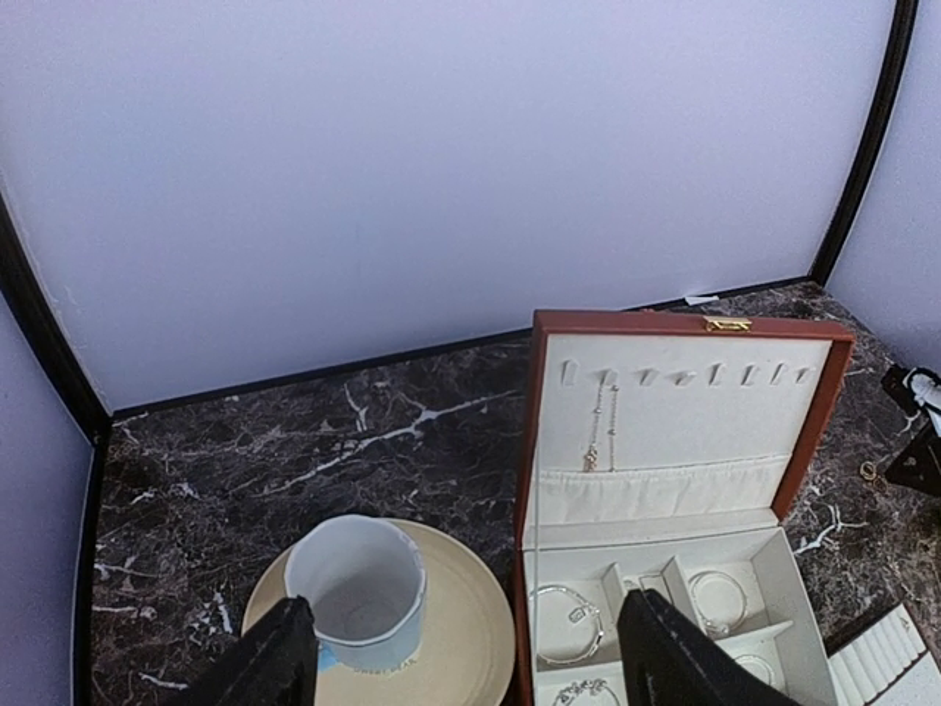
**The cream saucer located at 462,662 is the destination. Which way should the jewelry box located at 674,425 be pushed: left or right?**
left

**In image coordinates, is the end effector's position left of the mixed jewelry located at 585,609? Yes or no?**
yes

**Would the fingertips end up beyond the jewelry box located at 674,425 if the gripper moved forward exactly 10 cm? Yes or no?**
no

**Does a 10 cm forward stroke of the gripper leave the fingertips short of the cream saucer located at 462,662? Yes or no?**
yes

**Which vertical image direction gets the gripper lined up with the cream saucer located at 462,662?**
down

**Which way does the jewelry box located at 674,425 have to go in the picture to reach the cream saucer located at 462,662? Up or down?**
down

